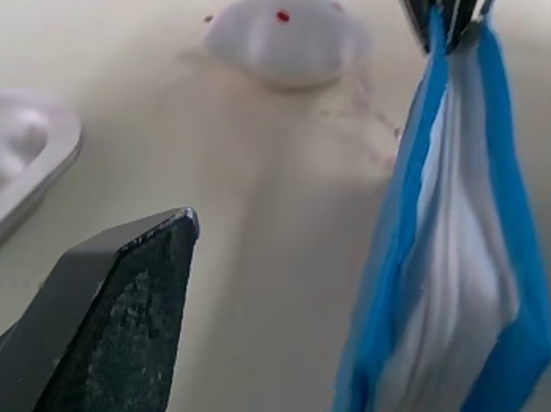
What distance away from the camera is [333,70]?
320 millimetres

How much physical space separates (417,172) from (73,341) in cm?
9.6

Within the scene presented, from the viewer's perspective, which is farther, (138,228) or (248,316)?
(248,316)

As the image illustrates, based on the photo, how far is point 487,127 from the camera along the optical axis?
0.158 m

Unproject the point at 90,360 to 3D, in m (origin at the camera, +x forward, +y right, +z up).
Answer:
(0.067, -0.019, -0.016)

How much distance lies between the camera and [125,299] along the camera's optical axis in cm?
7.7

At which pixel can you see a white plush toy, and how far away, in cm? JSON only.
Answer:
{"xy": [289, 37], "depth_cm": 31.9}

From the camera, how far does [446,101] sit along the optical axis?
170 millimetres

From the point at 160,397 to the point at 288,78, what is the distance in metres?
0.246

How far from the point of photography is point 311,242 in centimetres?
22.9

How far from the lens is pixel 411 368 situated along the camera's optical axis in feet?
0.327

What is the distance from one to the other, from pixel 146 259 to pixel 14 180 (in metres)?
0.152

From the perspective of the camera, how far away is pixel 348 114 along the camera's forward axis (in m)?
0.307

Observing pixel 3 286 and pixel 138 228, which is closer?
pixel 138 228

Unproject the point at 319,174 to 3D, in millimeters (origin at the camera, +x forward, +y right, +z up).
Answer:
(266, 19, 14)

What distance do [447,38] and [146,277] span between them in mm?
142

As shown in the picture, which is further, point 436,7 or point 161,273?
point 436,7

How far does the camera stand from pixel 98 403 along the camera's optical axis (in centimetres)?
6.9
